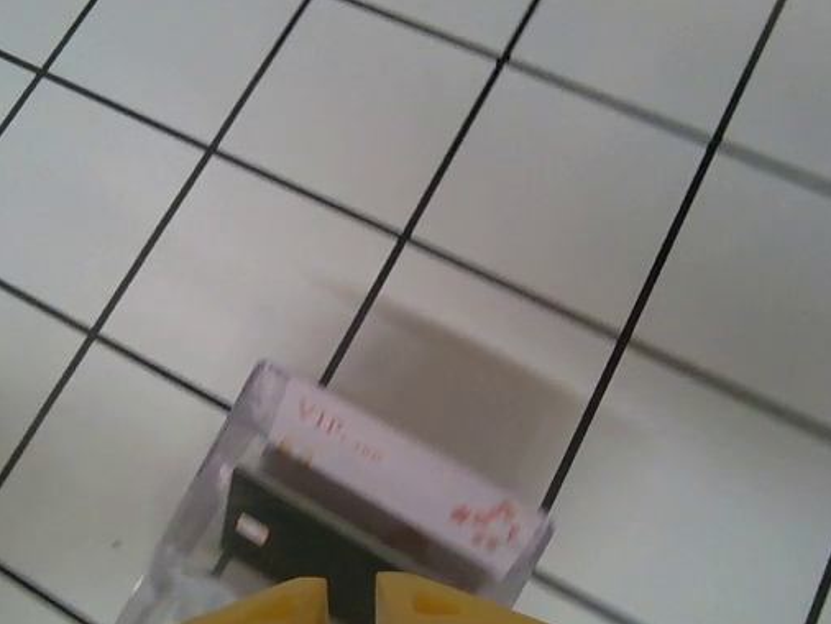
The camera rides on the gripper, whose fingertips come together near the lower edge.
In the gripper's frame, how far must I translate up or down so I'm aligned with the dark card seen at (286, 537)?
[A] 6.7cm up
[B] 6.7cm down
[B] 6.7cm down
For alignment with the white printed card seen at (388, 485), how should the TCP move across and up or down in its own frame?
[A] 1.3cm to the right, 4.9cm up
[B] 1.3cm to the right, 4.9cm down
[B] 1.3cm to the right, 4.9cm down
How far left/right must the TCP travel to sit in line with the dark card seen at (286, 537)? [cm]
1.9cm to the left
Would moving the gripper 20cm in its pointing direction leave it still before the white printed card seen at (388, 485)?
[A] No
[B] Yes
[A] No
